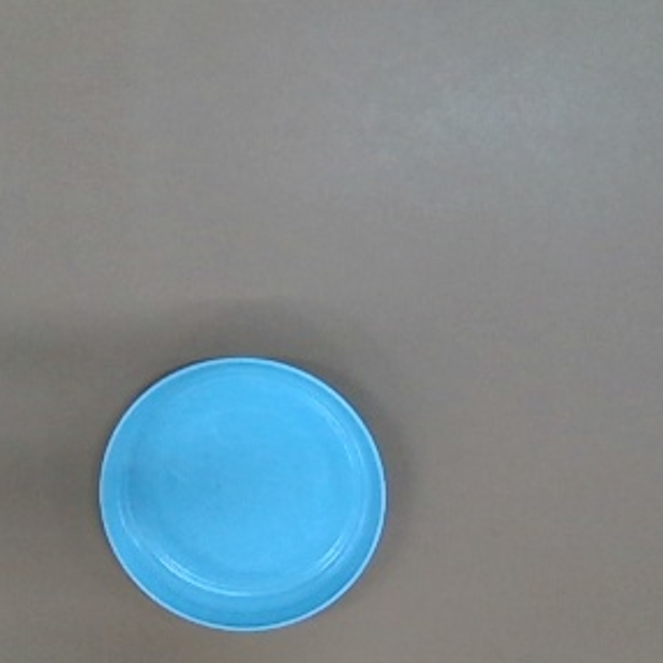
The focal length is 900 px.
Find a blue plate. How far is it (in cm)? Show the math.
Location: (239, 479)
Edge pixels: (100, 494), (384, 494)
Span in the image = 384 − 100 = 284 px
Physical span ≈ 19.7 cm
Distance from the camera = focal length × physical span ÷ span in the image = 900 × 19.7 ÷ 284 = 62.4 cm
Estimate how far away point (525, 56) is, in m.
0.58
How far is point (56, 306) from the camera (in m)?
0.62
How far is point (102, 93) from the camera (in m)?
0.59
